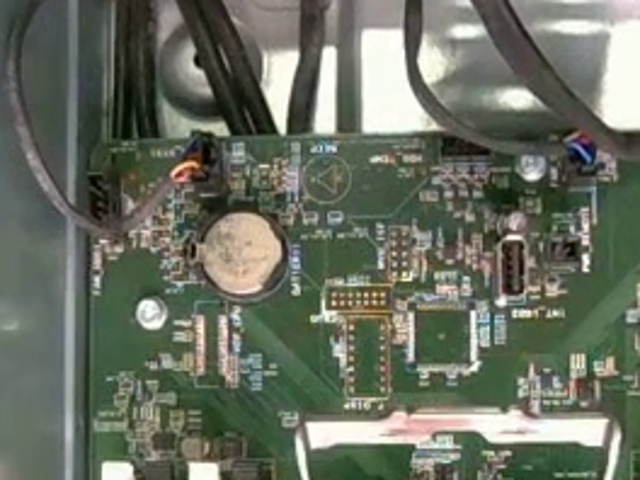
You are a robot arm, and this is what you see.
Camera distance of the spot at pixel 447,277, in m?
0.234 m, roughly.
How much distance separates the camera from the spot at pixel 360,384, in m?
0.233 m from the camera.
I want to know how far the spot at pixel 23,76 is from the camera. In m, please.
The depth is 0.219 m.
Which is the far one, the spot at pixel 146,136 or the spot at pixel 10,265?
I'd go with the spot at pixel 146,136.
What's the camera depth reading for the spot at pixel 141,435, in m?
I'd say 0.238 m.
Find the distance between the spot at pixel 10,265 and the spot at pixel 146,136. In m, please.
That's roughly 0.065 m.
